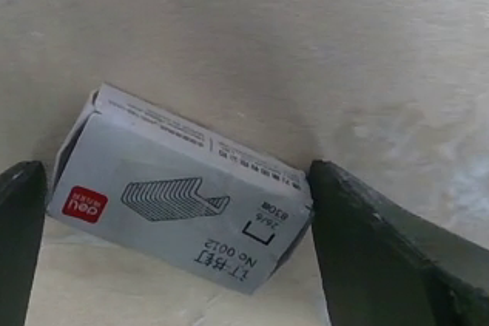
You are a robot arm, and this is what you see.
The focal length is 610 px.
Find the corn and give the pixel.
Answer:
not visible
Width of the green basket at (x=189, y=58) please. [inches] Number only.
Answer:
no green basket in view
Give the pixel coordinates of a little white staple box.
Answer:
(x=178, y=209)
